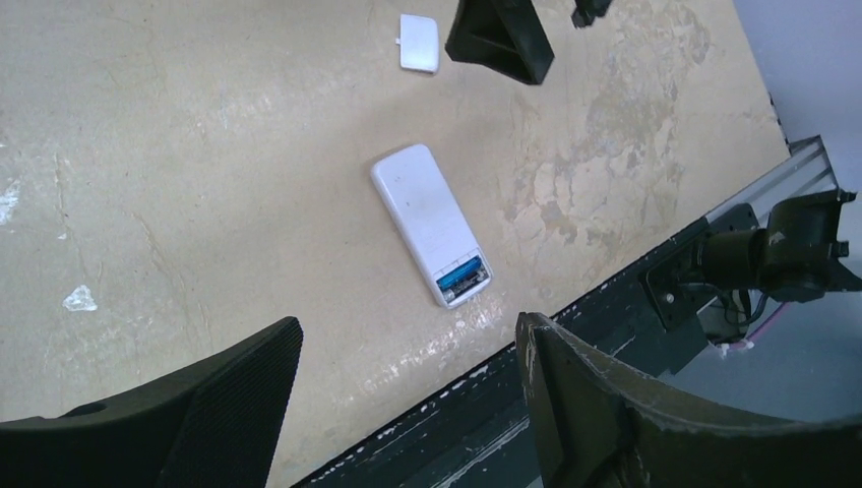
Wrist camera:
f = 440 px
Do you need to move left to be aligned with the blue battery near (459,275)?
no

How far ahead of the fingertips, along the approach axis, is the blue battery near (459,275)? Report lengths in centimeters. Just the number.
14.6

